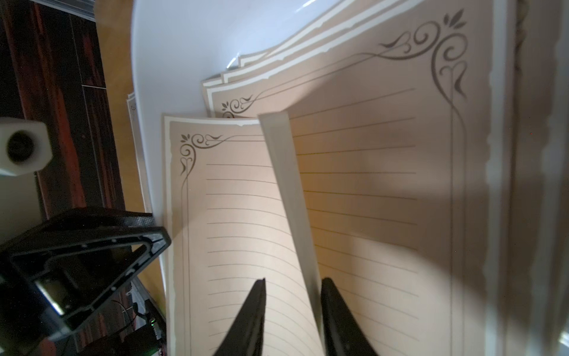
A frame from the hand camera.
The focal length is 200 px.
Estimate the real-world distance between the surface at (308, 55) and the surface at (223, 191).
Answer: 111 mm
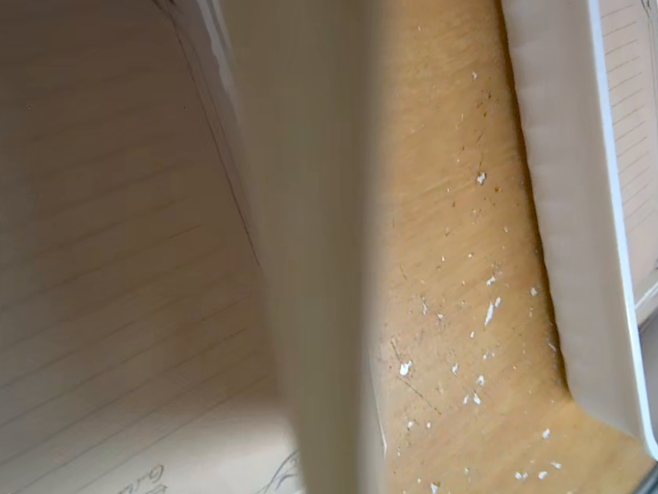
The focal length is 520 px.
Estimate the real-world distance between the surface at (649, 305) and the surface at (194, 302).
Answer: 393 mm
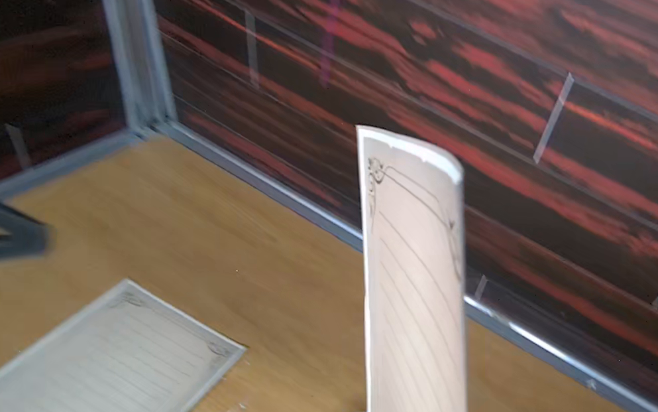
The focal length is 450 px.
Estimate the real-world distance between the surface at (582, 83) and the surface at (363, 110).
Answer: 305 mm
